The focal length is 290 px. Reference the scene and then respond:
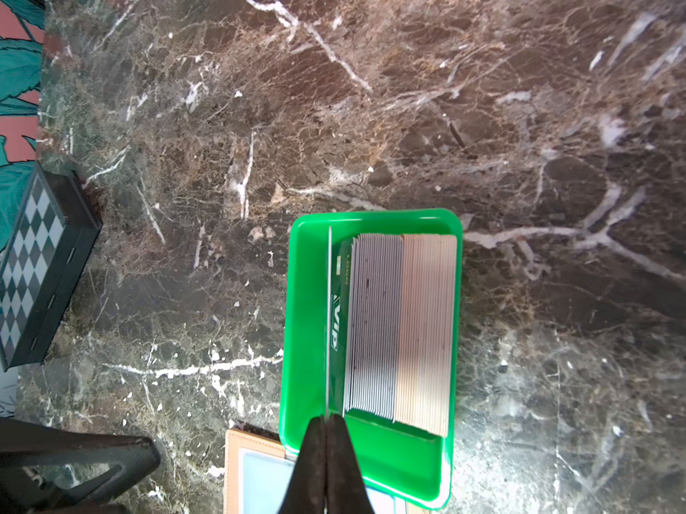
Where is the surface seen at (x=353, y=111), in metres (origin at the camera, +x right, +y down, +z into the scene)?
(0.006, -0.096, 0.208)

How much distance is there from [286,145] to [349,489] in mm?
219

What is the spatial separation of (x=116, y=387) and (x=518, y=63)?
455 millimetres

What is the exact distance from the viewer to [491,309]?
0.540 ft

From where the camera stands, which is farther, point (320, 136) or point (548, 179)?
point (320, 136)

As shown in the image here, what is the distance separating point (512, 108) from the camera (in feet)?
0.551

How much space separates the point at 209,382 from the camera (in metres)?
0.249

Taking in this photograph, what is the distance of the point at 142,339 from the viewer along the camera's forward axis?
295 millimetres

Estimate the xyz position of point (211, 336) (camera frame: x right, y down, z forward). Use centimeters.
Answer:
(-12.1, 6.8, 25.3)

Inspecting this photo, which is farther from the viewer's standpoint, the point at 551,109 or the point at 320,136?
the point at 320,136

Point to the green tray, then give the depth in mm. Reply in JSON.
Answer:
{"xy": [302, 312], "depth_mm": 176}

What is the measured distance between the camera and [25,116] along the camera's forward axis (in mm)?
470

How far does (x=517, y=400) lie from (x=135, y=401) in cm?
35.6

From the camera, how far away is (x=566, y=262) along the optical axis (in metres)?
0.153

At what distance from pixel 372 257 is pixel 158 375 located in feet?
0.882

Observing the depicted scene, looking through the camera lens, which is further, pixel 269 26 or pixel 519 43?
pixel 269 26

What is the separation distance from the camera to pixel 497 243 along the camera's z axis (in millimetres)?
166

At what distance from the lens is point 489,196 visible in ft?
0.555
